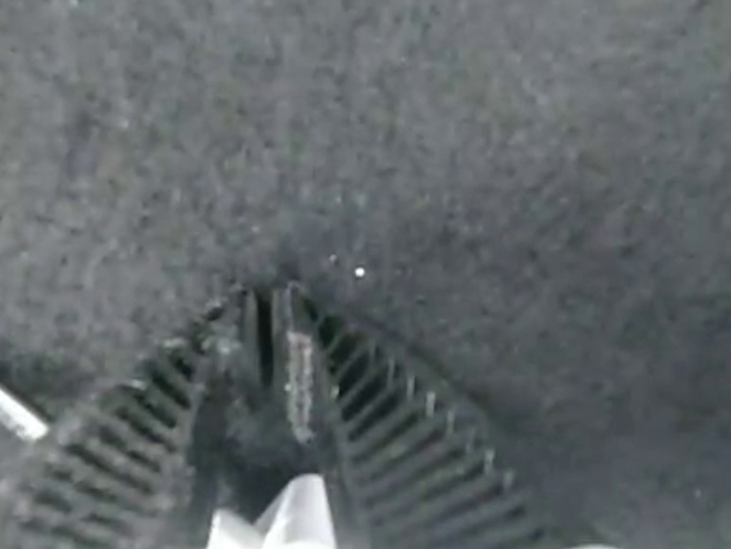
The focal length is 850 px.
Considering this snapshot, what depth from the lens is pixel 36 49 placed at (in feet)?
0.33

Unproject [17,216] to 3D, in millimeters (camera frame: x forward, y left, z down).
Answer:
(108, 45, -7)

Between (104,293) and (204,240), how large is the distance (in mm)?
15

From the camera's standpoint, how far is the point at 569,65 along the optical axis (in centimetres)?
10.1

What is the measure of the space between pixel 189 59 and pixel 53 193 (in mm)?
25

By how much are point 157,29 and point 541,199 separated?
5.2 cm

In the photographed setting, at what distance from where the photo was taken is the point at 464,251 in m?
0.11

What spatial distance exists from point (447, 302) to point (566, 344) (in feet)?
0.06

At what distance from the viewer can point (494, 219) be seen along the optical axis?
0.358 feet

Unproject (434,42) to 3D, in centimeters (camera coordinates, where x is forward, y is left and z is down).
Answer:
(10.1, -0.8, -2.8)

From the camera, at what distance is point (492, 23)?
0.330ft

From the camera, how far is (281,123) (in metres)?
0.10

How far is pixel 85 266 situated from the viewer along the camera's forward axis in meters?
0.11

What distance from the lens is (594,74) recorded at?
102mm

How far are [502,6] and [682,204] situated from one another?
0.03 metres

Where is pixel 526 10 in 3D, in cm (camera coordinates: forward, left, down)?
(10.0, -1.9, -3.1)

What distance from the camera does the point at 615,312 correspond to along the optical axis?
0.11 metres
